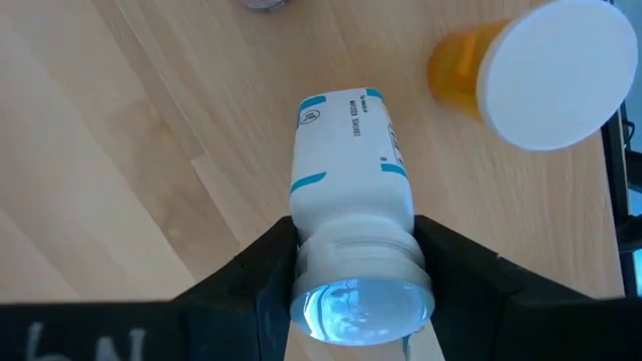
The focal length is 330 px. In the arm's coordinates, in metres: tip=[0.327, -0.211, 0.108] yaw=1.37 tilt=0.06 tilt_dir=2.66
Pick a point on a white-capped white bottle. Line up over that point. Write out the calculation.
White-capped white bottle: at (362, 305)
Spot straight below the gripper: (350, 234)
Offset right in the picture ~ 0.000 m
Offset up in the picture ~ -0.006 m
Picture right, in the arm's axes = (cos(yaw), sin(yaw)) = (cos(1.37), sin(1.37)) = (0.199, 0.980)
Picture up, in the arm's axes = (-sin(yaw), cos(yaw)) = (-0.980, 0.199)
Move = offset right * picture right + offset up * picture up = 0.000 * (0.199, 0.980) + (-0.006) * (-0.980, 0.199) = (0.006, -0.001) m
Goal = tip + move = (0.327, -0.211) + (0.006, -0.001) = (0.333, -0.212) m
Distance to move = sqrt(0.006**2 + (-0.001)**2) = 0.006 m
Already lined up (within 0.02 m)? 0.006 < 0.02, so yes
